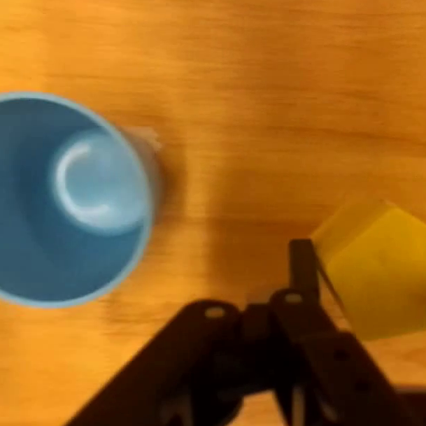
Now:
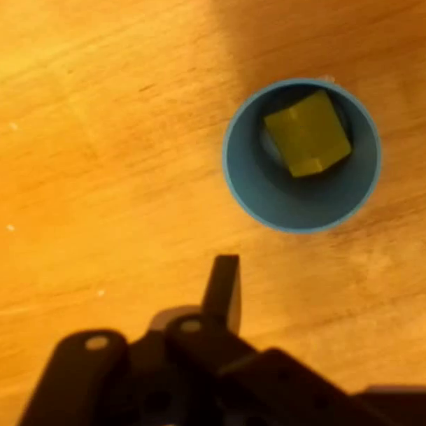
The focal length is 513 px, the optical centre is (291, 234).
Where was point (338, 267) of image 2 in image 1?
[100, 361]
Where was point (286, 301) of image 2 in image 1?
[21, 387]
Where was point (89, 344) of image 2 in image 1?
on the gripper
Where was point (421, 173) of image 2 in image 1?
[230, 277]
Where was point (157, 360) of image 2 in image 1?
on the gripper
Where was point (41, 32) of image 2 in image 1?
out of view
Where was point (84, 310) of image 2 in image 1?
out of view
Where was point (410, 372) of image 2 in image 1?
out of view
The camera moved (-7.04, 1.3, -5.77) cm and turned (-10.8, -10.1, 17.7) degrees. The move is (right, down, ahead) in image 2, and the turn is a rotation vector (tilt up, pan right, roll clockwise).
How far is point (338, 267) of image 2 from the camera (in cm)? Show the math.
Match in image 1: (100, 361)
Lens distortion: small
Corrected for the turn = (100, 361) rotated by (10.8, 10.1, -17.7) degrees = (230, 294)
Disparity in x = 230 − 338 = -108 px
Pixels from centre = 230 − 291 = -61 px
Depth = (focal length × move right − pixels from centre × move ahead) ÷ disparity = (513 × (-7.04) − (-61) × (-5.77)) ÷ (-108) = (-3611.52 − 351.97) ÷ (-108) = -3963.49 ÷ (-108) = 36.7 cm
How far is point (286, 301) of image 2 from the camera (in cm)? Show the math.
Match in image 1: (21, 387)
Lens distortion: small
Corrected for the turn = (21, 387) rotated by (10.8, 10.1, -17.7) degrees = (174, 334)
Disparity in x = 174 − 286 = -112 px
Pixels from centre = 174 − 291 = -117 px
Depth = (focal length × move right − pixels from centre × move ahead) ÷ disparity = (513 × (-7.04) − (-117) × (-5.77)) ÷ (-112) = (-3611.52 − 675.09) ÷ (-112) = -4286.61 ÷ (-112) = 38.3 cm
